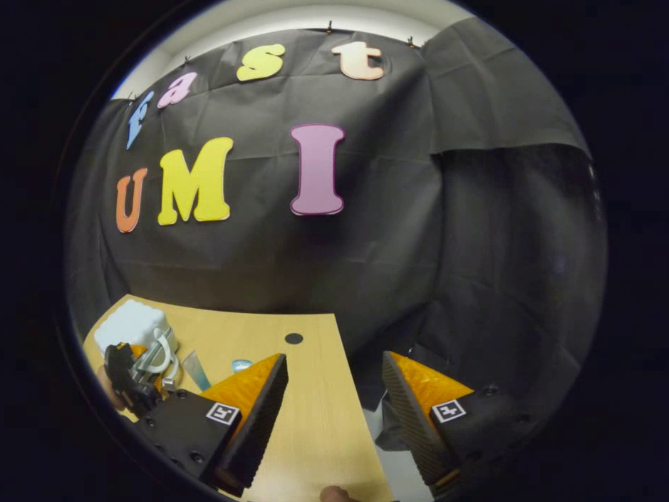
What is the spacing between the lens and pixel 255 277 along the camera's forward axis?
757 mm

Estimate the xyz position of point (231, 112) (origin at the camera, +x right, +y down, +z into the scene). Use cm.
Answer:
(-35.8, -57.7, 64.4)

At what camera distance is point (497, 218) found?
61.8 cm

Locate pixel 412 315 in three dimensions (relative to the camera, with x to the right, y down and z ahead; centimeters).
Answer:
(32.8, 29.6, 90.1)

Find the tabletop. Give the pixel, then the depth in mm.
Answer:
(314,422), 342 mm

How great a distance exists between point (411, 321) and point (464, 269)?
33.4 cm

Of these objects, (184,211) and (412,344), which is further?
(412,344)

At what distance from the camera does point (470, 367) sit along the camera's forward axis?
26.79 inches

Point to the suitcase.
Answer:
(130, 326)

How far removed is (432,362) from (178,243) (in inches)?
46.51

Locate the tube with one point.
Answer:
[194, 370]

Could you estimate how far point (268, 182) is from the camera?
2.237 ft

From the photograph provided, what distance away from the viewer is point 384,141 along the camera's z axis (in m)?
0.74

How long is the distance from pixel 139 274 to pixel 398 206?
1064mm

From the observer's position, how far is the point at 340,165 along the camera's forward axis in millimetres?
705

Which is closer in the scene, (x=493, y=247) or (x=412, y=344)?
(x=493, y=247)

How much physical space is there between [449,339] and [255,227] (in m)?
0.87

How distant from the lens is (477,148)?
0.62 meters

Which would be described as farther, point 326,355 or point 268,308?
point 268,308

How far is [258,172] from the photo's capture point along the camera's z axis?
0.68 metres
